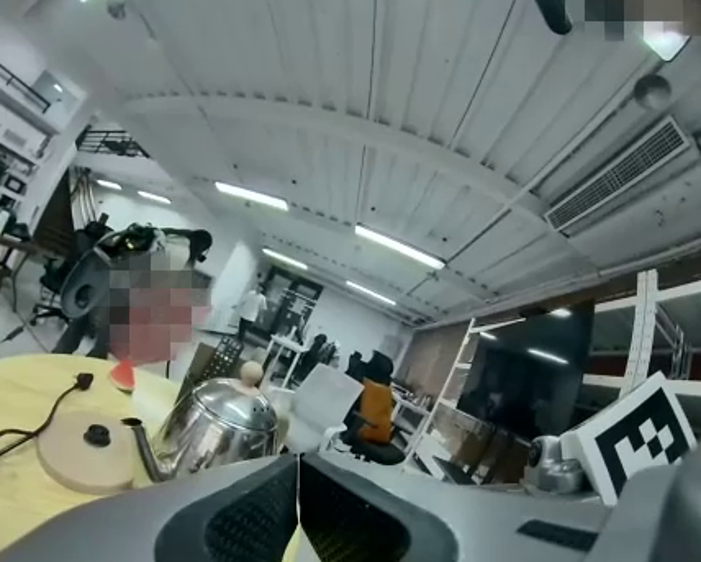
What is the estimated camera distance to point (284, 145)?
2811mm

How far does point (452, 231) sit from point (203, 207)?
4789 mm

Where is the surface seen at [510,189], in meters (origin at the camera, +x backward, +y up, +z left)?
(-2.035, 0.816, -1.375)

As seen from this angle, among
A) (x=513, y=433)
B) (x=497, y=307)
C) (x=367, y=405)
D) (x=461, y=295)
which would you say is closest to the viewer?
(x=513, y=433)

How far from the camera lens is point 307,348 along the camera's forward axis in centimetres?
439.2

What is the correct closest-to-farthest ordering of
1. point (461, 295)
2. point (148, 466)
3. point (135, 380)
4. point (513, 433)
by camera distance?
point (148, 466) < point (135, 380) < point (513, 433) < point (461, 295)

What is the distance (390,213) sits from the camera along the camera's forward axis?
11.057 ft

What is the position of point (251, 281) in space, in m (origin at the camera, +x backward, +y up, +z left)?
(-5.010, 0.049, 2.087)

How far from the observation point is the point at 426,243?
11.991 ft

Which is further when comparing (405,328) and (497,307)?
(405,328)

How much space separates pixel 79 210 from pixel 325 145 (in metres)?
5.948

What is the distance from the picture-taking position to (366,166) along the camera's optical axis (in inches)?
107.02

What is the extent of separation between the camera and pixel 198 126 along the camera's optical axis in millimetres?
2733

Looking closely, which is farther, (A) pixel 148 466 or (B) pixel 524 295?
(B) pixel 524 295

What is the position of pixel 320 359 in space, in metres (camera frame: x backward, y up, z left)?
(-4.441, -1.464, 0.541)

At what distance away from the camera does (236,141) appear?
294.1 cm

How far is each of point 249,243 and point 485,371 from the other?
15.750 feet

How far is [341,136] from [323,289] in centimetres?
344.4

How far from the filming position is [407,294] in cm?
528.9

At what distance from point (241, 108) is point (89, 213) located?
5.233 meters

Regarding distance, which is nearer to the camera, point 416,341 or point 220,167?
point 220,167

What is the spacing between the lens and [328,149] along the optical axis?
2.677m

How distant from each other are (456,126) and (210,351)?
89.65 inches
